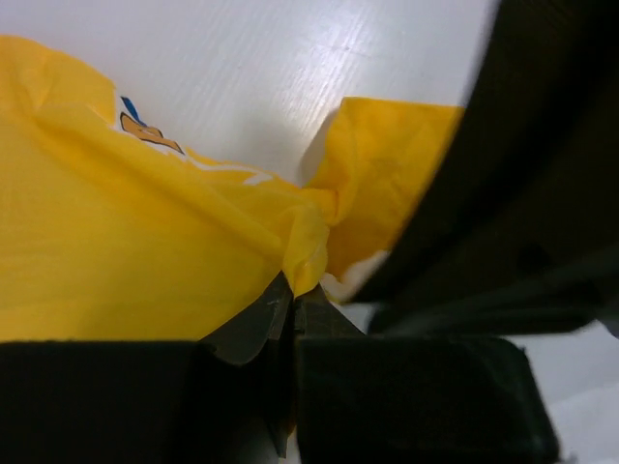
Quick one: point x=538, y=326 nearer the lens than point x=278, y=53? Return JSON. Answer: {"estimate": true}
Please report the distance between the lens and point x=487, y=251. I need it in inches. Return JSON. Answer: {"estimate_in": 3.4}
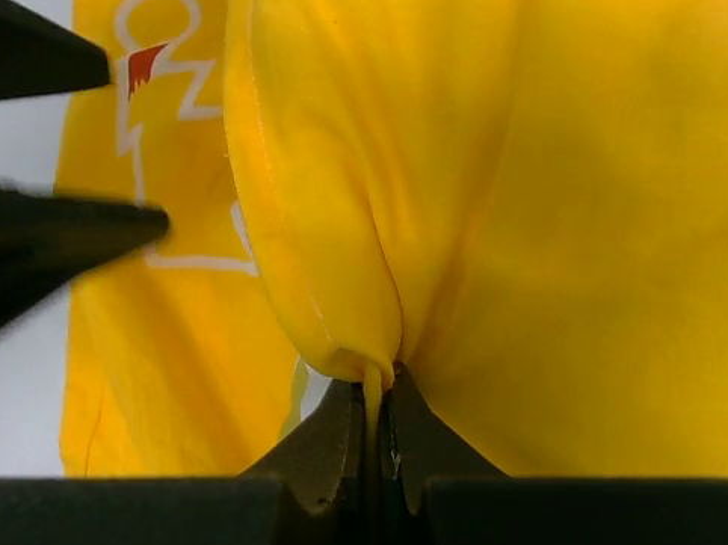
Quick one: point x=117, y=329 nearer the lens than point x=591, y=485? Return JSON. Answer: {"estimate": false}
Please report the distance between the lens and point x=497, y=20. I need it in inches. Return JSON. Answer: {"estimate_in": 6.6}
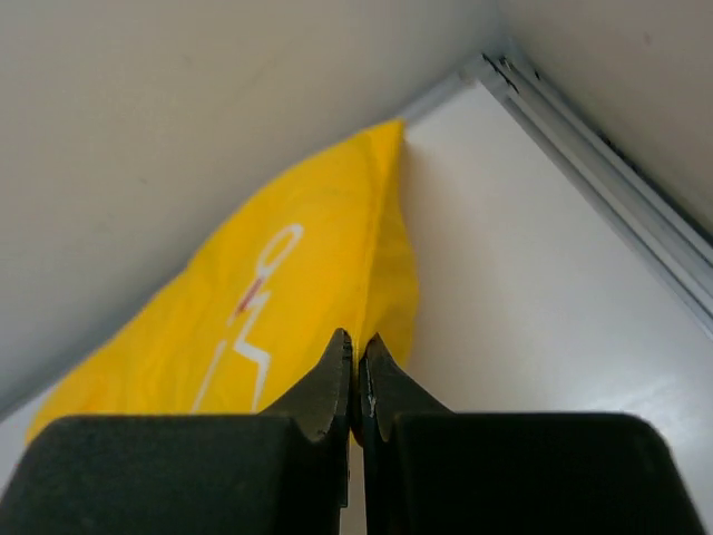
Quick one: point x=630, y=198 nearer the lens than point x=88, y=210? Return JSON. Answer: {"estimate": true}
Please report the distance between the lens and point x=75, y=224. I need it in inches. Return JSON. Answer: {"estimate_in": 23.0}
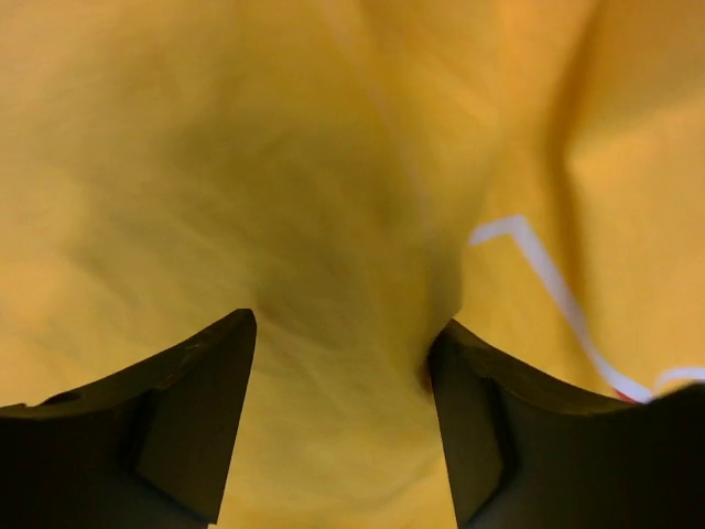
Quick one: point x=659, y=341 nearer the lens than point x=361, y=493? Return JSON. Answer: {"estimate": true}
Please report the distance between the lens and point x=434, y=186. I need it in inches. Return JSON. Answer: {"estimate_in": 5.0}
